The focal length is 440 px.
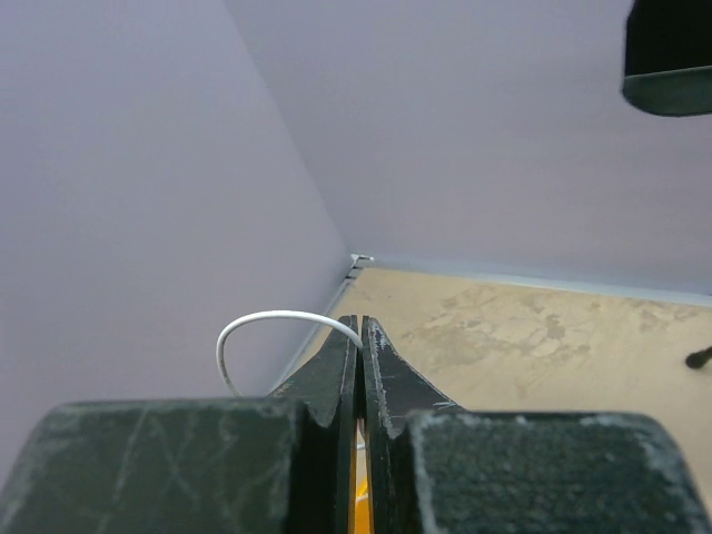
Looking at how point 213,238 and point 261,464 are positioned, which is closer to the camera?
point 261,464

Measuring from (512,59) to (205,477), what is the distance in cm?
60.2

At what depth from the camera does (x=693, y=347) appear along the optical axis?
56.0 centimetres

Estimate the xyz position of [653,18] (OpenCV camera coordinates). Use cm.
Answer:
(15.0, -13.3, 22.4)

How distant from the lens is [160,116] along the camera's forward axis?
0.604 meters

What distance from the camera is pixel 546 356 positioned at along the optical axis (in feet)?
2.062

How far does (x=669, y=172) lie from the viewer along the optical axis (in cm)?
53.6

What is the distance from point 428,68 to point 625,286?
0.435 m

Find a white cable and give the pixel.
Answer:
(267, 315)

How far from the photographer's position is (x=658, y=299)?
626mm

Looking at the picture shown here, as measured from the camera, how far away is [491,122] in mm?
601

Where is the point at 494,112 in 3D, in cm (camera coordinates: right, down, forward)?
(17.6, -21.8, 59.0)

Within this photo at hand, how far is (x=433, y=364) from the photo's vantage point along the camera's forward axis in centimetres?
69.0

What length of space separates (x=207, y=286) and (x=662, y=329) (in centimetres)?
67.0

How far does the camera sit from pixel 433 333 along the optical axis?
28.92 inches

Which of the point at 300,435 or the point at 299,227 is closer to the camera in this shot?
the point at 300,435

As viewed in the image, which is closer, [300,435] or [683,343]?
[300,435]

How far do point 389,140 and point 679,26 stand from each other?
0.507 metres
